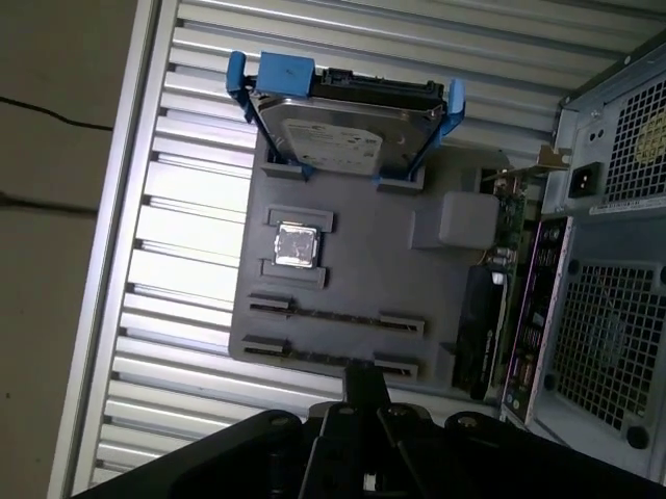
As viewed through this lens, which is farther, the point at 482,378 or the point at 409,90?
the point at 482,378

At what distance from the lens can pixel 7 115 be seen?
1.214 meters

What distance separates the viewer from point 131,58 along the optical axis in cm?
35.8

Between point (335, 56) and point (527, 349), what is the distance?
293 mm

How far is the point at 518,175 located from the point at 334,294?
17.0 centimetres

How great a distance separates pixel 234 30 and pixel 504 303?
31.7 centimetres

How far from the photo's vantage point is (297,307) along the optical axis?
1.153ft

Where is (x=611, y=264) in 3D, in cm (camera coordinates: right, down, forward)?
(16.8, 0.6, 24.6)

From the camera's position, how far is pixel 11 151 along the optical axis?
121.3 centimetres

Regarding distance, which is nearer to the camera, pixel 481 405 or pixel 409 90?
pixel 409 90

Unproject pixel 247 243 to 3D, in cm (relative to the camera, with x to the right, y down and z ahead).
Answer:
(-7.4, -0.9, 35.0)

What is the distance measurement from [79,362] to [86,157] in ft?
3.448

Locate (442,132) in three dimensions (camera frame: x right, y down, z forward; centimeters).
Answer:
(5.9, -6.6, 22.3)

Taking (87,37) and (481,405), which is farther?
(87,37)

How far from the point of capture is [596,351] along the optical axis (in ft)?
0.803

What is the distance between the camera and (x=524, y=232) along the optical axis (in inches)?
14.03

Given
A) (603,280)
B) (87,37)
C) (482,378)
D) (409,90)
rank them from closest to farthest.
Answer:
(409,90), (603,280), (482,378), (87,37)

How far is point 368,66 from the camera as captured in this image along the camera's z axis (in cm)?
35.7

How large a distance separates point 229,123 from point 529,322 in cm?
30.3

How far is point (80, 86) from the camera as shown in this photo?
3.942 ft

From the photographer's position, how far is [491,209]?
21.1 centimetres

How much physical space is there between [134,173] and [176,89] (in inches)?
3.23

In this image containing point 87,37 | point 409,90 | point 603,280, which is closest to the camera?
point 409,90
